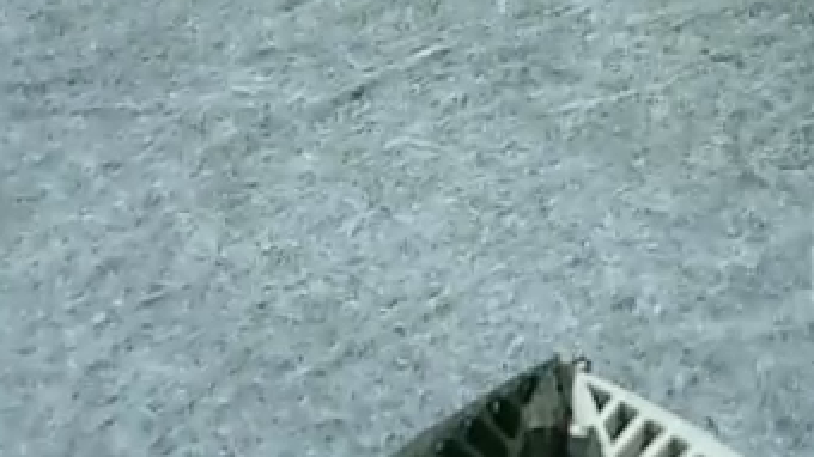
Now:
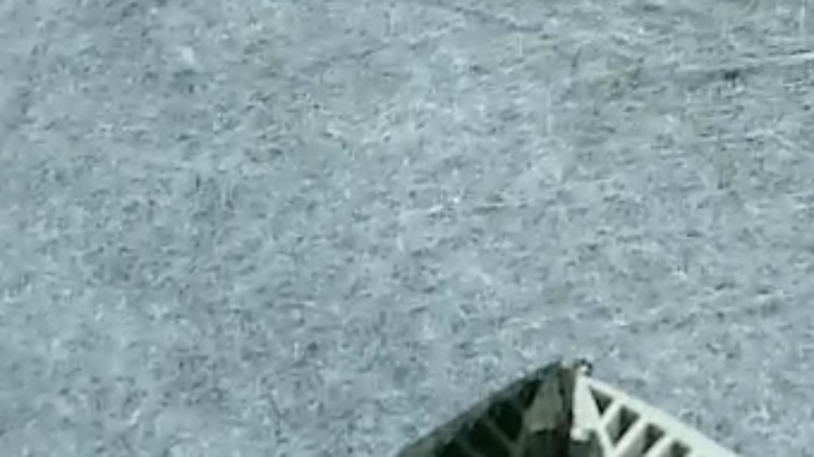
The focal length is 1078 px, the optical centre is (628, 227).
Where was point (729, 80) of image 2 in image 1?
[356, 98]
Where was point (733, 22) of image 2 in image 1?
[348, 41]
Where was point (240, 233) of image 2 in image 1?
out of view
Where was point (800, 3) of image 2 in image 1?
[406, 3]
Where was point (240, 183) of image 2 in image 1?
out of view
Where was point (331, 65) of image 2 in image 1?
out of view
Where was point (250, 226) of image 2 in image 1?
out of view
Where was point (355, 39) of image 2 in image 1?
out of view
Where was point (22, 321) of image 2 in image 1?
out of view
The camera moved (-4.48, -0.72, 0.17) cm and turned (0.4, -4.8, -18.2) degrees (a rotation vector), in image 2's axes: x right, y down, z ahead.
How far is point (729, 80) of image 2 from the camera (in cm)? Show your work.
Same point in image 1: (356, 98)
Lens distortion: small
Corrected for the turn = (356, 98) rotated by (-0.4, 4.8, 18.2) degrees = (500, 44)
Parallax in x = 500 - 729 = -229 px
Pixels from centre = 500 - 628 = -128 px
Depth = (focal length · move right - pixels from centre · move ahead) / parallax = (1078 · (-4.48) - (-128) · 0.17) / (-229) = (-4829.44 - (-21.76)) / (-229) = -4807.68 / (-229) = 21.0 cm
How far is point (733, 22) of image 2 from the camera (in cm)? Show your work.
Same point in image 1: (348, 41)
Lens distortion: small
Corrected for the turn = (348, 41) rotated by (-0.4, 4.8, 18.2) degrees = (511, -11)
Parallax in x = 511 - 733 = -222 px
Pixels from centre = 511 - 628 = -117 px
Depth = (focal length · move right - pixels from centre · move ahead) / parallax = (1078 · (-4.48) - (-117) · 0.17) / (-222) = (-4829.44 - (-19.89)) / (-222) = -4809.55 / (-222) = 21.7 cm
